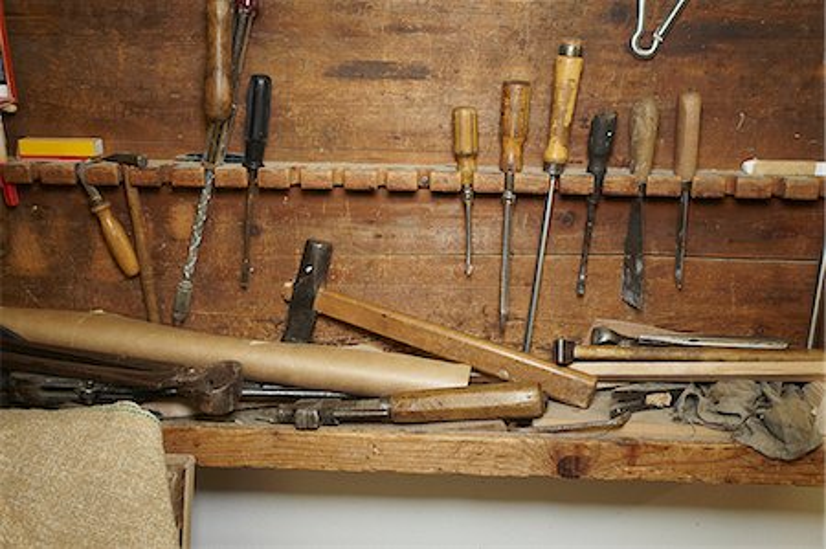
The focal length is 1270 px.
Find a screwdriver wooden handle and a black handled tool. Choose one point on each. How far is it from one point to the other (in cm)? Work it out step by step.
Screwdriver wooden handle: at (468, 403), depth ≈ 120.8 cm
Black handled tool: at (254, 156), depth ≈ 128.7 cm
Difference in the image plane ≈ 32.2 cm
Depth difference = 128.7 − 120.8 = 7.9 cm
Total distance = √(difference in the image plane² + depth difference²) = √(32.2² + 7.9²) = 33.2 cm
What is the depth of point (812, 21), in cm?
128.0
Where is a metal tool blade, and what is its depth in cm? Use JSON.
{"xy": [634, 254], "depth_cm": 131.2}
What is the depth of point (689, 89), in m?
1.294
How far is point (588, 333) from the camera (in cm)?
133.6
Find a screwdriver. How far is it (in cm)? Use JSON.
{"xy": [555, 155], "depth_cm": 127.5}
